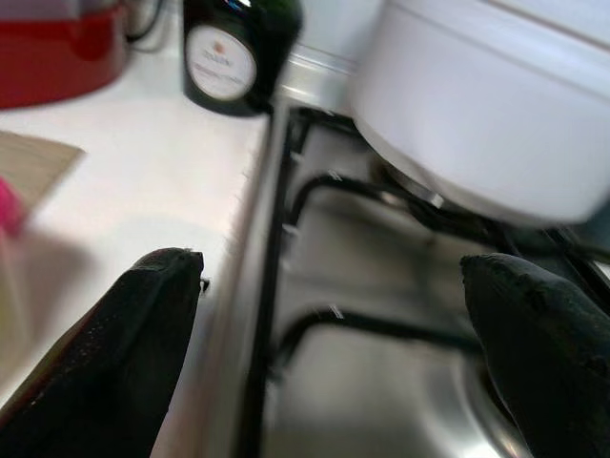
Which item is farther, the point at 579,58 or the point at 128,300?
the point at 579,58

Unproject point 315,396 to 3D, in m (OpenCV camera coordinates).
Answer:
(0.004, 0.066, 0.149)

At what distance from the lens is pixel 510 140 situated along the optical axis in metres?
0.192

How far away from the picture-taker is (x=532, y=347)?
70mm

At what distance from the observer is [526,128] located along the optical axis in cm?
18.7

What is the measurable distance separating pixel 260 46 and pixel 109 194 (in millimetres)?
168

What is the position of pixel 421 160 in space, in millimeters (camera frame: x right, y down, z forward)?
(67, -36, 217)

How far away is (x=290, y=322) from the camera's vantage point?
6.62 inches

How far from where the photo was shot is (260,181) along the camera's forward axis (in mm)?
258

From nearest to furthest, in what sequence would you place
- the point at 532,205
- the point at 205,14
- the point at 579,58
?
the point at 579,58 → the point at 532,205 → the point at 205,14

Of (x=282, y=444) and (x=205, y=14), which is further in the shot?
(x=205, y=14)

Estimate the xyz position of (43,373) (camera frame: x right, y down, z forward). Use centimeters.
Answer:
(-3.8, 2.2, 5.6)

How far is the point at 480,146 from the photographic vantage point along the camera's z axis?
19.9 cm

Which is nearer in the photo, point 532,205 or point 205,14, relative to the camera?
point 532,205

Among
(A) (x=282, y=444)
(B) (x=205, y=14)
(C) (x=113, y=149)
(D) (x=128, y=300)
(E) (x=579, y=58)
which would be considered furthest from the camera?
(B) (x=205, y=14)

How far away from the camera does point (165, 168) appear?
25.1 centimetres

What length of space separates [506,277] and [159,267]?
0.073m

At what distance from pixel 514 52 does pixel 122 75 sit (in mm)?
307

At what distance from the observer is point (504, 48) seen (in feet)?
0.574

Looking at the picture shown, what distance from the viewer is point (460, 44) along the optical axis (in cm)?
18.6

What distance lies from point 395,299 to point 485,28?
13.8 cm

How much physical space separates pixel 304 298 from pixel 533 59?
0.151 meters

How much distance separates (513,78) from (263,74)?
200mm
